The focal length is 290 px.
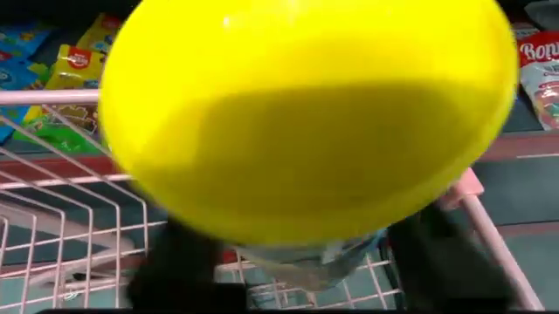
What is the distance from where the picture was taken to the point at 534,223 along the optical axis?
0.789 m

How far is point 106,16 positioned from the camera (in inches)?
17.65

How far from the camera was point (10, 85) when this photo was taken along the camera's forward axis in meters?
0.378

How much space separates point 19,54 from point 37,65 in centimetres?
3.0

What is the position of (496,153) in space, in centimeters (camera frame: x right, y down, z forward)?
(32.8, -1.7, 43.1)

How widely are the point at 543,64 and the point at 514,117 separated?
0.098 m

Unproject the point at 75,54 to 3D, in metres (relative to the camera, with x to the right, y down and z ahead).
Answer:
(-0.288, -0.154, 0.390)

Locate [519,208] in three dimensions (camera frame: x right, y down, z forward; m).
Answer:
(0.673, 0.123, 0.803)

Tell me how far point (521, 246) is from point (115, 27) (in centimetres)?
109.7

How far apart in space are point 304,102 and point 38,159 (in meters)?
0.411

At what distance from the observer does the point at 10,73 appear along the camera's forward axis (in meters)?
0.384

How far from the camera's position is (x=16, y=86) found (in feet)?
1.243

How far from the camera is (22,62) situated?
1.302 ft

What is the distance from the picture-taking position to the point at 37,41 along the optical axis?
16.41 inches

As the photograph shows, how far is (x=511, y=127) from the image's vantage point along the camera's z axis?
425 millimetres

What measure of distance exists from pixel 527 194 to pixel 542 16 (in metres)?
0.532

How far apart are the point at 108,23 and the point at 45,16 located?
0.103 m

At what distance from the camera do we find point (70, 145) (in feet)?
1.123
